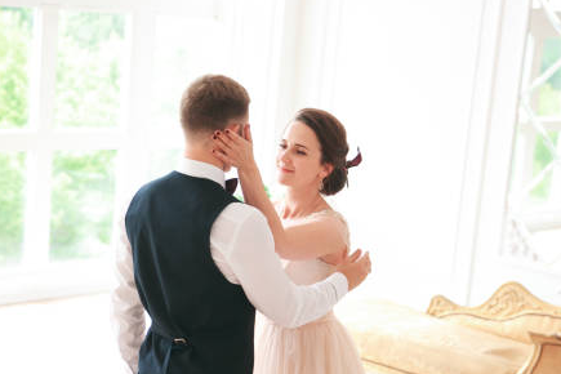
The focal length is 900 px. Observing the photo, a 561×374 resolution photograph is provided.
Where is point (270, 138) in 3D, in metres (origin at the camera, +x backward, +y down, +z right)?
(-5.84, -0.31, -0.07)

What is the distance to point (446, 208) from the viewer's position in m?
5.01

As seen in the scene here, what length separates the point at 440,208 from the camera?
5050mm

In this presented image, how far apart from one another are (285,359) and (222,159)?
35.2 inches

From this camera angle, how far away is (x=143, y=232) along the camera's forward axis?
2077mm

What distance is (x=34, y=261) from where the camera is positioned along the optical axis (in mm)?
5484

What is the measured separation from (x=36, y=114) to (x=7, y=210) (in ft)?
1.95

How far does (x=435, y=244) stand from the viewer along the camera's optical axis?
509 centimetres

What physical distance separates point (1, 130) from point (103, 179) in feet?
2.51

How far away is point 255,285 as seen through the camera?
6.58 feet

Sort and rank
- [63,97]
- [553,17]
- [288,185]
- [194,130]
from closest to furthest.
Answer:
[194,130]
[288,185]
[553,17]
[63,97]

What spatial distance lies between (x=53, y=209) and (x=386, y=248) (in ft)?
6.70

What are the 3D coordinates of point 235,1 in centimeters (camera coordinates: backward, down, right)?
(-590, -120, -29)

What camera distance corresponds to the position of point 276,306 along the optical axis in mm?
2038

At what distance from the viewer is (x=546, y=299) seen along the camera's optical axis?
4.57 meters

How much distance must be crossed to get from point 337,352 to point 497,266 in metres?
2.23

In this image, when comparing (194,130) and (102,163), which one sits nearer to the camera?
(194,130)

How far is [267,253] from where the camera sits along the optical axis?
2.00m

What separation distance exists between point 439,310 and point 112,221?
7.71 ft

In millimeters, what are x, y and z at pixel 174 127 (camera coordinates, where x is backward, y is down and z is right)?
(-6035, -400, -705)

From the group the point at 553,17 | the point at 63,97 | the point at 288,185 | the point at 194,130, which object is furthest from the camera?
the point at 63,97

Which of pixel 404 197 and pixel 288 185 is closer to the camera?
pixel 288 185

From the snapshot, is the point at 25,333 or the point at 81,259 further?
the point at 81,259
